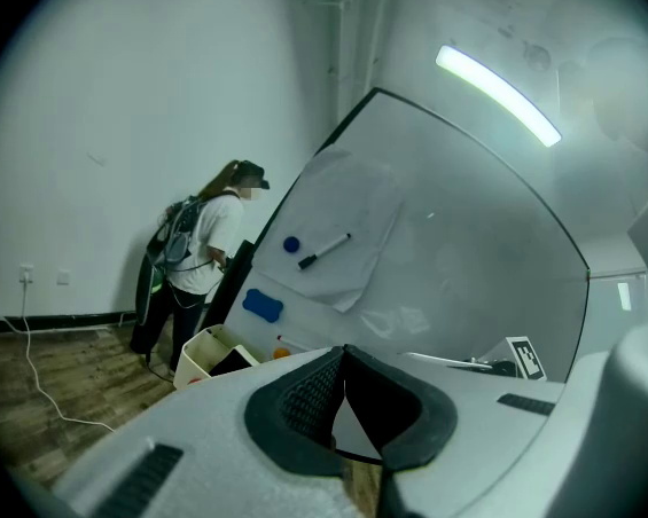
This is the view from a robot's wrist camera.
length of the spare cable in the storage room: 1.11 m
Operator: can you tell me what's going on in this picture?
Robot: a wide-angle view past a gripper shows a whiteboard with a marker and a blue eraser-like piece on it, while a person with a backpack stands beside it near a plain wall.
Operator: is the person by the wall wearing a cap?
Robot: yes, a dark one
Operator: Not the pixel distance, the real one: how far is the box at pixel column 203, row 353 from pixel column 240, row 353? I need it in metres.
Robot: approx. 0.098 m
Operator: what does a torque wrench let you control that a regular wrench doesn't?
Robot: it lets you tighten a bolt to a specific amount of torque.
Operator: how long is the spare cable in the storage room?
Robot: the spare cable is 1.11 m long.
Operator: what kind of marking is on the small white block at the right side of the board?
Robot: it has a black and white blocky square pattern, like a printed tag.
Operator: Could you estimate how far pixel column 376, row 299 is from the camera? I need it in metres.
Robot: approx. 0.303 m
